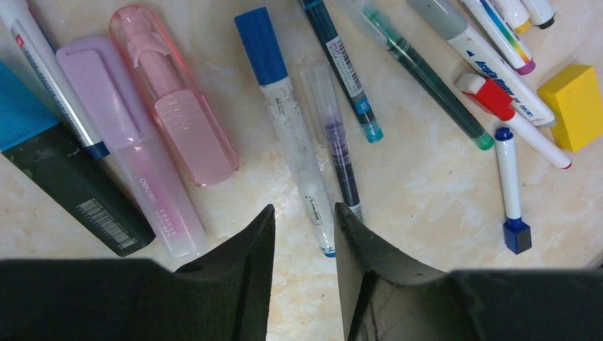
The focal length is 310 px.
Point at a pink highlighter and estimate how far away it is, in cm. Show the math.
Pixel: (195, 138)
Edge pixels: (148, 107), (196, 81)
Size in pixels = sqrt((196 - 148)^2 + (107 - 81)^2) = 55 px
Physical size: about 2.5 cm
Depth = focal length * physical size / size in pixels = 310 * 2.5 / 55 = 14.1 cm
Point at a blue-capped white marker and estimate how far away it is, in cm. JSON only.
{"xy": [518, 234], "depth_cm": 21.9}
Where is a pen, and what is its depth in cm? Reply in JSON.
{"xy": [371, 21], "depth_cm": 14.3}
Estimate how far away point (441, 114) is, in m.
0.18
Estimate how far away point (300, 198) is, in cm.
18.6
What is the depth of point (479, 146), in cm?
18.8
